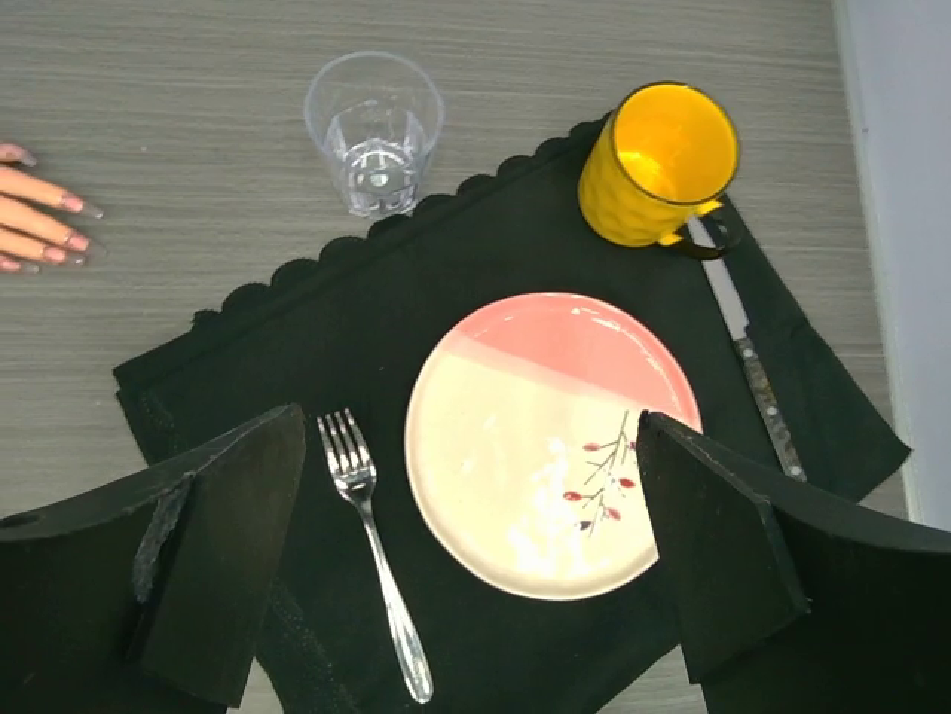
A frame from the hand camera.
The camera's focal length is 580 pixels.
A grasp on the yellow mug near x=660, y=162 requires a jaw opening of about 9 centimetres.
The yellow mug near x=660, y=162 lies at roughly 43 centimetres from the camera.
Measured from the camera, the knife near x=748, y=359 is 44 centimetres away.
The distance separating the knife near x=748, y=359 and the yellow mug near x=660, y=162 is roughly 16 centimetres.
